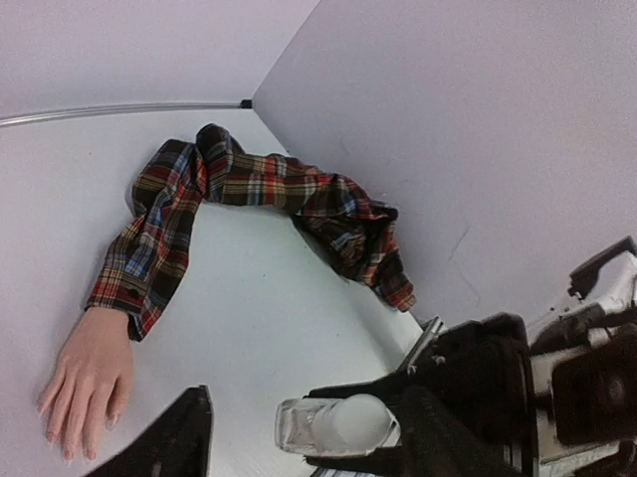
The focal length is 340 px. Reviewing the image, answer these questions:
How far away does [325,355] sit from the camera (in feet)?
1.735

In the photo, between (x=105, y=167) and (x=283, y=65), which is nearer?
(x=105, y=167)

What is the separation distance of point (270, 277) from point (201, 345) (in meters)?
0.179

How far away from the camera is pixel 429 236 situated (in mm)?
697

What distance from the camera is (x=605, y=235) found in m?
0.468

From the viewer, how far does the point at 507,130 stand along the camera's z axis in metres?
0.548

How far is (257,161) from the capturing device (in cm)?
57.9

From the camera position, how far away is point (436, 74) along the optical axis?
1.965ft

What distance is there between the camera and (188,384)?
1.235 ft

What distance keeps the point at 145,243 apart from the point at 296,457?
1.154 feet

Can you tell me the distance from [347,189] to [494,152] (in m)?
0.300

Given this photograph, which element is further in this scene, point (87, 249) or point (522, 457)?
point (87, 249)

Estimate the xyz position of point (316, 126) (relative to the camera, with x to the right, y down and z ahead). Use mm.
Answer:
(15, -257, 797)

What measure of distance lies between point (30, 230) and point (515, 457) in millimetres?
537

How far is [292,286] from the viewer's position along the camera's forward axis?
0.576 metres

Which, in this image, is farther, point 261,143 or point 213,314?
point 261,143

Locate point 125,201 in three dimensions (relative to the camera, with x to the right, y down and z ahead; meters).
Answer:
(-0.287, -0.048, 0.475)

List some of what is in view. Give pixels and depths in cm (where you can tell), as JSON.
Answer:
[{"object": "plaid shirt", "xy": [343, 224], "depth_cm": 66.5}, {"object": "small clear bottle", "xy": [333, 426]}]
